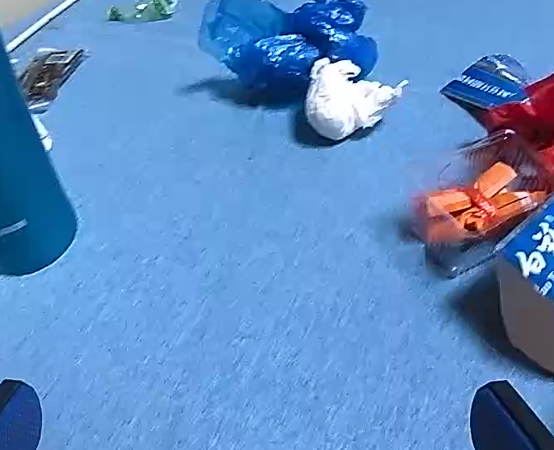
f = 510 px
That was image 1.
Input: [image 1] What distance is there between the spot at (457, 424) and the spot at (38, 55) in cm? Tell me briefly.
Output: Around 47.4 centimetres, point to point.
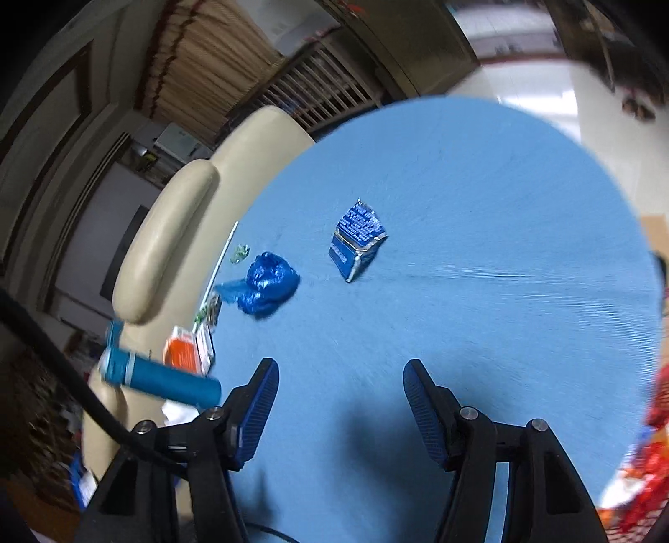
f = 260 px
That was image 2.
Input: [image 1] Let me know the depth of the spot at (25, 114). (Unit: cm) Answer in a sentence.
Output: That's 22.8 centimetres.
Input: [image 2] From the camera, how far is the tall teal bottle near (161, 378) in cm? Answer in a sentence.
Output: Its depth is about 31.6 centimetres.
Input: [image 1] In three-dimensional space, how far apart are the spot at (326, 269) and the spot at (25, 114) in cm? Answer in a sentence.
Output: It's about 17.4 centimetres.
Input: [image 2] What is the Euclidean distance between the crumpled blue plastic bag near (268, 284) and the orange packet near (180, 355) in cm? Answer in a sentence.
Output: It's about 28.9 centimetres.
